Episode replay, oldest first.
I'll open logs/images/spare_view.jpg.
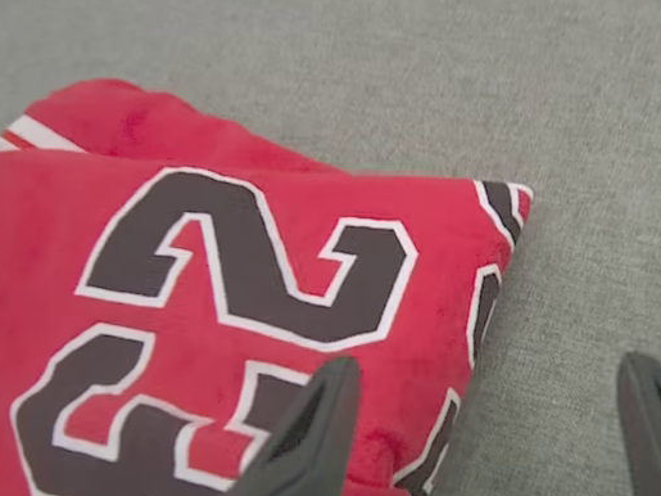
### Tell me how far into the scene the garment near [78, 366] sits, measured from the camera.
16.1 cm.

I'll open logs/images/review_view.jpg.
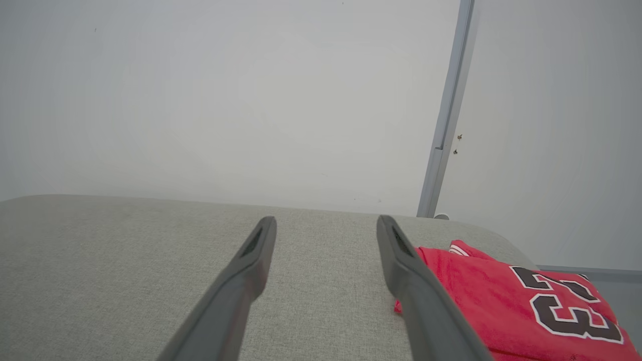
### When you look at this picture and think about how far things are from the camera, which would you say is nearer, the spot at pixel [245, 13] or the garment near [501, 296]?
The garment near [501, 296].

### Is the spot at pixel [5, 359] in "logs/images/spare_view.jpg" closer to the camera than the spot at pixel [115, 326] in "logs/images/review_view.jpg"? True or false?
True.

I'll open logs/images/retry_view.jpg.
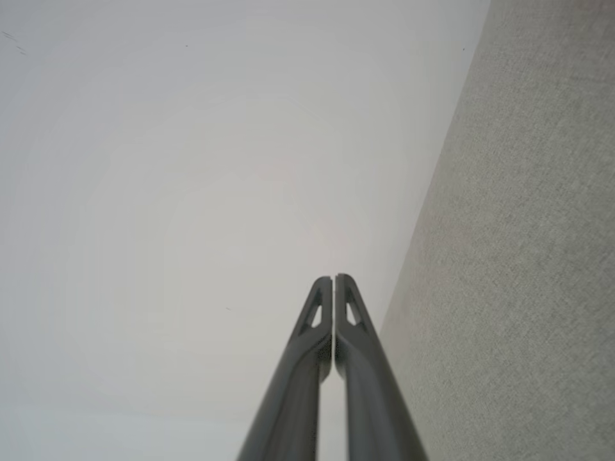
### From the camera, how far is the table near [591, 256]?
14.1 cm.

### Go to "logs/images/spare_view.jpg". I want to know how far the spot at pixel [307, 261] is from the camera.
15.7 cm.

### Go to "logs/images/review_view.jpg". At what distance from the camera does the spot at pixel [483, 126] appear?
57.9 cm.

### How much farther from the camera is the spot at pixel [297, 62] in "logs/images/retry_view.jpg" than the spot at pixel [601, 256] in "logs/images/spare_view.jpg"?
29.2 cm.

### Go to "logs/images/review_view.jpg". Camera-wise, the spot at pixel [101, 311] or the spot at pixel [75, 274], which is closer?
The spot at pixel [101, 311].

